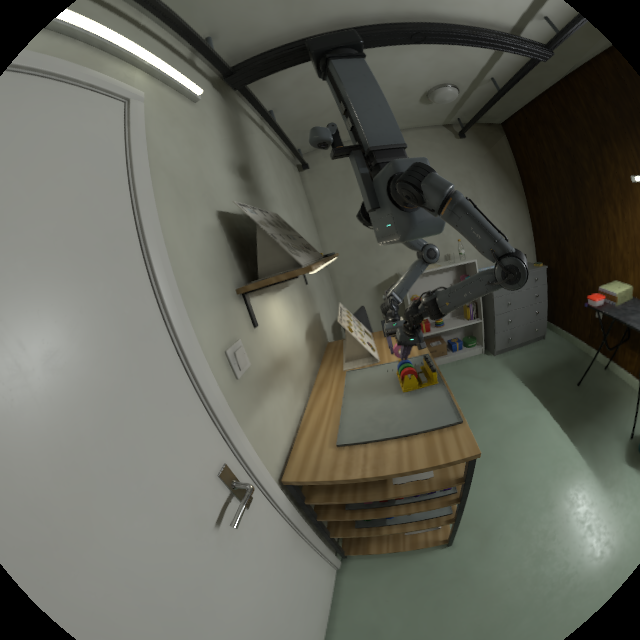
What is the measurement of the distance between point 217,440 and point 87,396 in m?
0.316

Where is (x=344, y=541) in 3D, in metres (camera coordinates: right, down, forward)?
(0.132, 1.191, 0.913)

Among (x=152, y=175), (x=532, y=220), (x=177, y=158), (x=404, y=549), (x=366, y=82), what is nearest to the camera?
(x=152, y=175)

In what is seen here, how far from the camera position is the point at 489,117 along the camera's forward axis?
1532 millimetres

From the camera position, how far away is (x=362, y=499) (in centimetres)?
62.3

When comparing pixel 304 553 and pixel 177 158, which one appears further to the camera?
pixel 304 553

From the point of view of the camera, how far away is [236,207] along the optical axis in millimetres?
807

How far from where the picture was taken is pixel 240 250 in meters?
0.786

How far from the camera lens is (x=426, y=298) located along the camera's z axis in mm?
713

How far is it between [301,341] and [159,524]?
1008 millimetres

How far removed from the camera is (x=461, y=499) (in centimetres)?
56.9

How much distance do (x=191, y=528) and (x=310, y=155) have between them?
9.514 feet

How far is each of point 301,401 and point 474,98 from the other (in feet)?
9.196

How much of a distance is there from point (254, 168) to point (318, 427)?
4.105 feet

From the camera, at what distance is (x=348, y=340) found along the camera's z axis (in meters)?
1.263

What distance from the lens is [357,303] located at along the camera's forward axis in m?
2.642

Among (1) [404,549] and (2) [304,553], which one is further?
(1) [404,549]

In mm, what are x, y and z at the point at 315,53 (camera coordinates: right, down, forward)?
(-18, -1062, 541)

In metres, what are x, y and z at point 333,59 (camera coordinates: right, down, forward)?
(0.053, -1.021, 0.551)

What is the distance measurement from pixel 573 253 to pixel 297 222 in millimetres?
2710

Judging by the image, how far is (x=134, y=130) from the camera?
31.3 cm

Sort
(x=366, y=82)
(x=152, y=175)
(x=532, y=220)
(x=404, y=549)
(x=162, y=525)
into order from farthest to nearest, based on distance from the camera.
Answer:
(x=532, y=220) → (x=404, y=549) → (x=366, y=82) → (x=152, y=175) → (x=162, y=525)

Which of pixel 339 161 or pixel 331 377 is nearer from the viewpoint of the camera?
pixel 331 377
